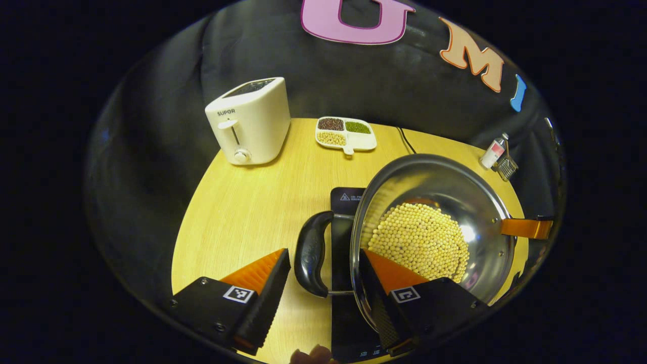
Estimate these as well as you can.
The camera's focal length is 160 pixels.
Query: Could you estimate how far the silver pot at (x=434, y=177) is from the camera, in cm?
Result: 18.9 centimeters
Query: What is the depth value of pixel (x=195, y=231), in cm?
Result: 19.7 centimeters
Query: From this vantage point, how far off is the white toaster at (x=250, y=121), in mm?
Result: 212 millimeters
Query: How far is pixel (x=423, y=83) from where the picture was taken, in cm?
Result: 30.0 centimeters
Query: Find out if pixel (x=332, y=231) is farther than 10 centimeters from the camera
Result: yes
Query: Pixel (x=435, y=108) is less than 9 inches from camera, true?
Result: no
